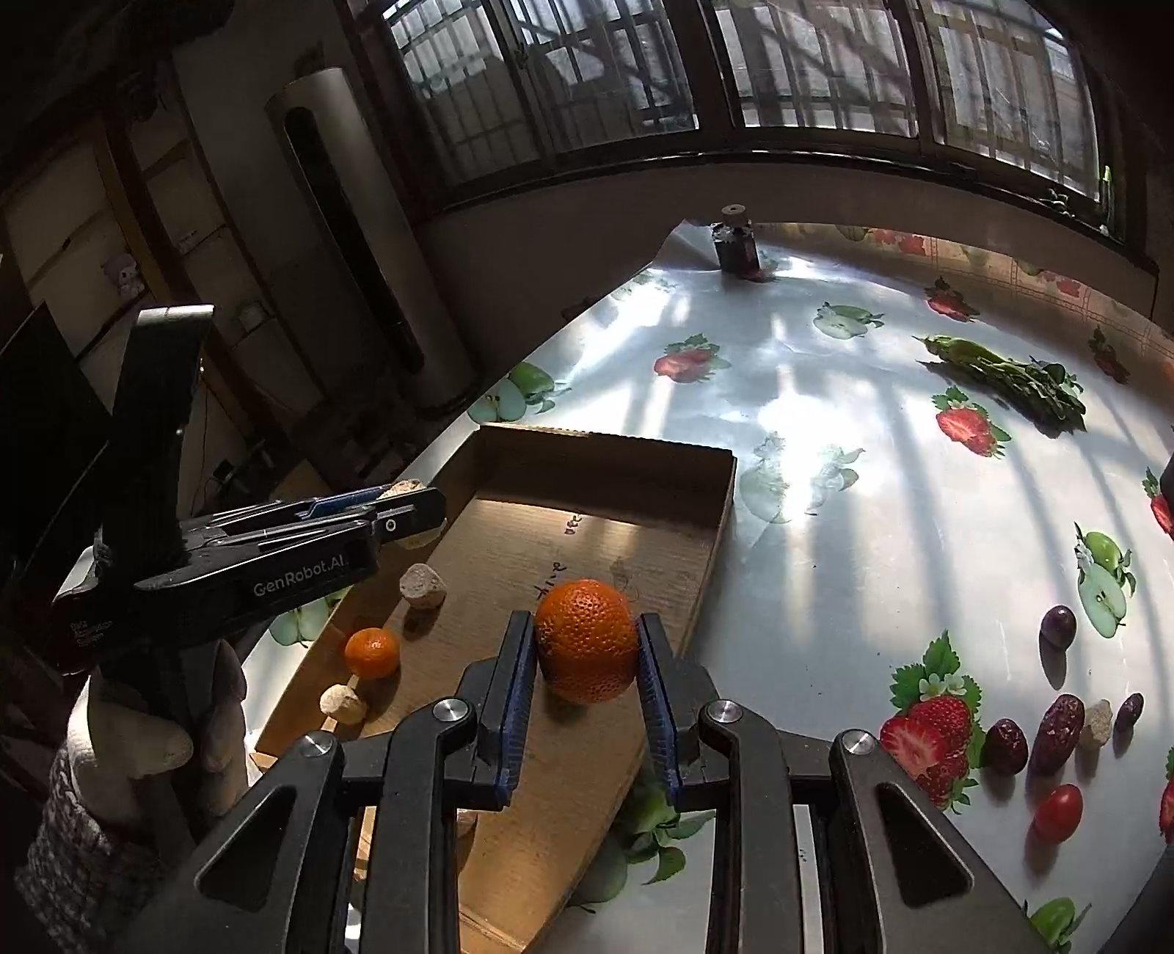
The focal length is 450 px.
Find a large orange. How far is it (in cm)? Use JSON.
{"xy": [588, 639], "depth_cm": 11.2}
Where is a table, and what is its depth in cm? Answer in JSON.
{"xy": [844, 412], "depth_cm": 30.8}
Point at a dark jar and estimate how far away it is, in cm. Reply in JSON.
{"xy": [736, 250], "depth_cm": 50.6}
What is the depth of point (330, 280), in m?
1.51
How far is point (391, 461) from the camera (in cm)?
173.8
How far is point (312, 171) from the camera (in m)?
1.14
